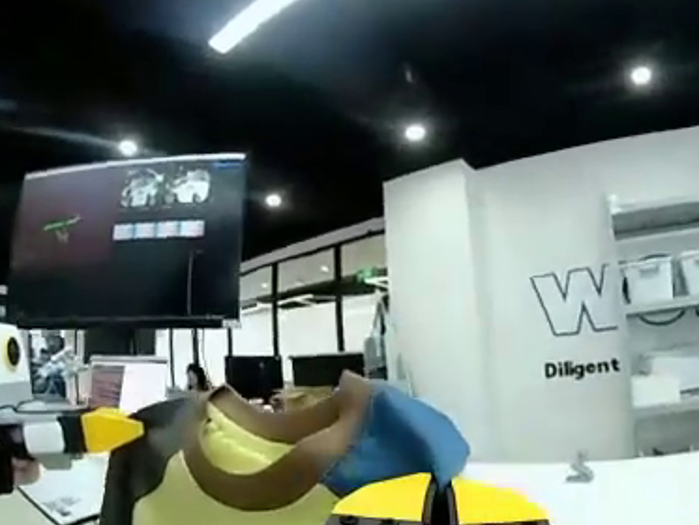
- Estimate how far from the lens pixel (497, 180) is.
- 2.96 m.
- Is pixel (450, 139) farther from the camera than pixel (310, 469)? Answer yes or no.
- Yes.
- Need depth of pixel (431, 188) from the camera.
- 3.00 m.
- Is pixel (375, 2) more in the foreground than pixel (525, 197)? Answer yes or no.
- Yes.
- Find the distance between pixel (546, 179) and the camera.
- 2.70 m.
